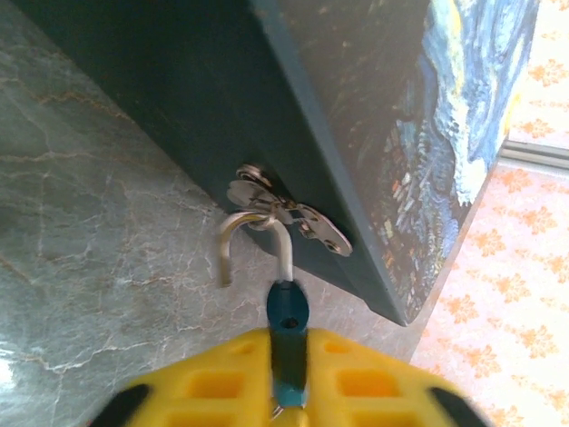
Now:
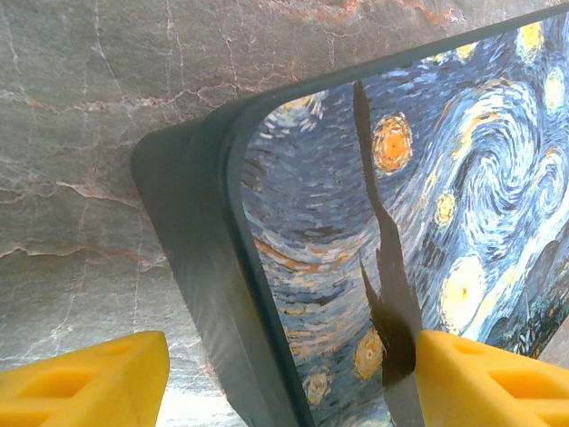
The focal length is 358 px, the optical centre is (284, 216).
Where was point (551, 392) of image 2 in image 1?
on the gripper
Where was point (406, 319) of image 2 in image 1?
moved
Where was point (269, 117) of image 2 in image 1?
moved
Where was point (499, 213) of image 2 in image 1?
out of view
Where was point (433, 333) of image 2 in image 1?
moved
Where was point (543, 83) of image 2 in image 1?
out of view
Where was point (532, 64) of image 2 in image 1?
out of view
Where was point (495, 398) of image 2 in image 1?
on the gripper
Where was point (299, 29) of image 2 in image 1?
out of view
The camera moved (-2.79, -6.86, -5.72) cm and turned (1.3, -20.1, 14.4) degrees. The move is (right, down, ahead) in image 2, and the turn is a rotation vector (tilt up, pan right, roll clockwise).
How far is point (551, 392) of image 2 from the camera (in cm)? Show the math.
Same point in image 1: it moves with the camera, so can't triangulate
Depth by eye ≈ 6.5 cm
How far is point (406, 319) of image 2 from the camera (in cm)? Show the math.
Same point in image 1: it moved, so can't triangulate
Depth by eye ≈ 8.7 cm
